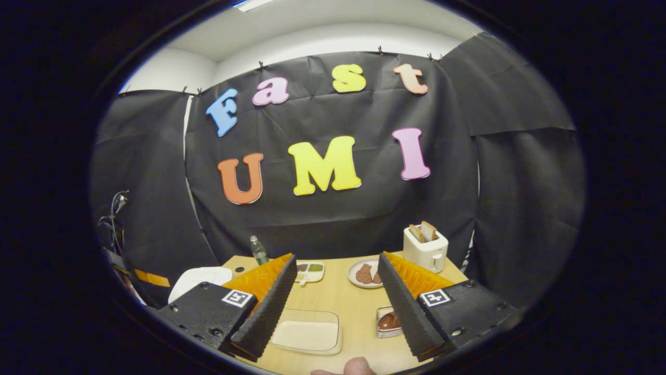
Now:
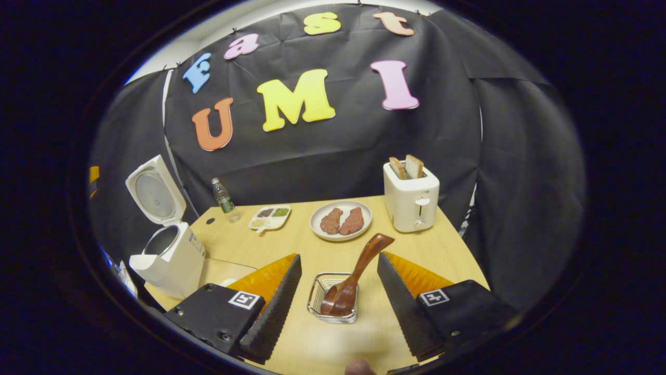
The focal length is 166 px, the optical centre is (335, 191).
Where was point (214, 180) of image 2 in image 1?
[253, 238]
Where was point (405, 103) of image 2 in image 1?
[419, 173]
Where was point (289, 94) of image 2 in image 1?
[319, 160]
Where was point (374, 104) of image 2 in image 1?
[394, 175]
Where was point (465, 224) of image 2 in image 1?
[465, 262]
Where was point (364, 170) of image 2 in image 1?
[383, 230]
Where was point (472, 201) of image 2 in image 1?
[471, 244]
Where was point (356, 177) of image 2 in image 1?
[377, 236]
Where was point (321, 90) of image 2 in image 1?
[349, 160]
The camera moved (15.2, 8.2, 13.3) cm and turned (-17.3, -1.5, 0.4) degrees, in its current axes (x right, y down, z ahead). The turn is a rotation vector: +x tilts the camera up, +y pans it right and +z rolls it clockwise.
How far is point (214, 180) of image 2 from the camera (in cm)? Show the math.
Same point in image 1: (253, 238)
Lens distortion: too large to triangulate
Depth by eye ≈ 53.9 cm
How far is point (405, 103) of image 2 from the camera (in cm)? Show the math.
Same point in image 1: (419, 173)
Lens distortion: too large to triangulate
Depth by eye ≈ 58.7 cm
